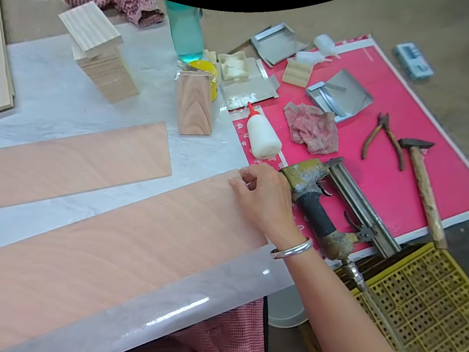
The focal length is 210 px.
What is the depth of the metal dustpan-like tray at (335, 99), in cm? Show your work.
Edge pixels: (318, 82), (348, 118)
Physical span ~ 12.2 cm
Span in pixels = sqrt((348 - 318)**2 + (118 - 82)**2) = 47 px
Depth = focal length * physical span / span in pixels = 210 * 12.2 / 47 = 54.5 cm
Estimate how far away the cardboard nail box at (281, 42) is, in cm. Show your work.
Edge pixels: (257, 54), (294, 33)
Physical span ~ 12.6 cm
Span in pixels = sqrt((294 - 257)**2 + (54 - 33)**2) = 43 px
Depth = focal length * physical span / span in pixels = 210 * 12.6 / 43 = 61.5 cm
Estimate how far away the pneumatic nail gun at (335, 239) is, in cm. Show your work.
Edge pixels: (284, 167), (363, 288)
Physical span ~ 28.8 cm
Span in pixels = sqrt((363 - 284)**2 + (288 - 167)**2) = 145 px
Depth = focal length * physical span / span in pixels = 210 * 28.8 / 145 = 41.7 cm
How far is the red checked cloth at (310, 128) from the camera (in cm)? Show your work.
Edge pixels: (288, 128), (337, 128)
Physical span ~ 11.9 cm
Span in pixels = 337 - 288 = 49 px
Depth = focal length * physical span / span in pixels = 210 * 11.9 / 49 = 51.0 cm
